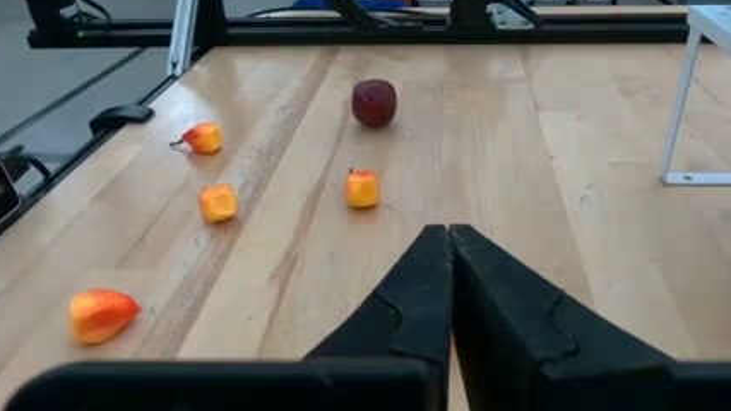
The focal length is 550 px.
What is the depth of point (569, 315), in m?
0.067
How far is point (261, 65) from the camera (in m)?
0.707
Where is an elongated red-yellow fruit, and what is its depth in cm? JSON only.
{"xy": [105, 309], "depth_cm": 31.0}
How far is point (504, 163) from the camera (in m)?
0.470
